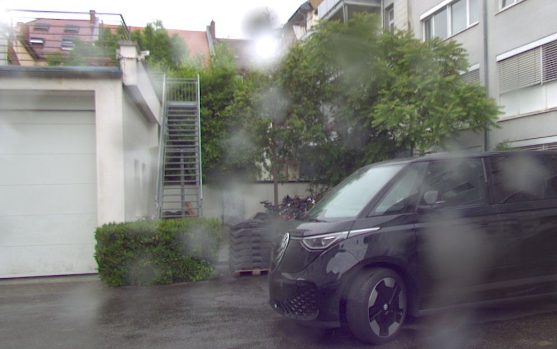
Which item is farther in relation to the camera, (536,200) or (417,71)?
(417,71)

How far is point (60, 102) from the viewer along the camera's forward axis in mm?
11179

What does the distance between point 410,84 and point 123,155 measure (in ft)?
32.1

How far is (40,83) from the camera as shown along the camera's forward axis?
34.7 ft

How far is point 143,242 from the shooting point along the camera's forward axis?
8788mm

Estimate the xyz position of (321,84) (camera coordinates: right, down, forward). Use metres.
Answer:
(1.51, -3.01, 18.22)

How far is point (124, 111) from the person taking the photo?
36.3ft

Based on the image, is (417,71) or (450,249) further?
(417,71)

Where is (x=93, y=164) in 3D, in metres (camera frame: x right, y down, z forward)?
(-3.83, -0.21, 11.31)

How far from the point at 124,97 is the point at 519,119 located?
12.9m

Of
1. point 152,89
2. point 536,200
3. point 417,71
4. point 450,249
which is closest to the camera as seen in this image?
point 450,249

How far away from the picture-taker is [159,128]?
58.2 feet

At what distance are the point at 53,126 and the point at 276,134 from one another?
7841mm

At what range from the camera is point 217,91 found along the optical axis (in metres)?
23.4

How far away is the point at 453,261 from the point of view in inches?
209

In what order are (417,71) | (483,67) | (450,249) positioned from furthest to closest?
(483,67) > (417,71) > (450,249)

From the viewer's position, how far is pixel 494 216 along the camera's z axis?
533 centimetres

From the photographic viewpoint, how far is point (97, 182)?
37.2ft

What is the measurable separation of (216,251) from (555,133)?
11.9 m

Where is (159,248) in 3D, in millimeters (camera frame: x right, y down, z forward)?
(-1924, 1169, 8758)

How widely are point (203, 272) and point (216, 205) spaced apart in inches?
521

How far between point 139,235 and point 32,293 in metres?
3.61
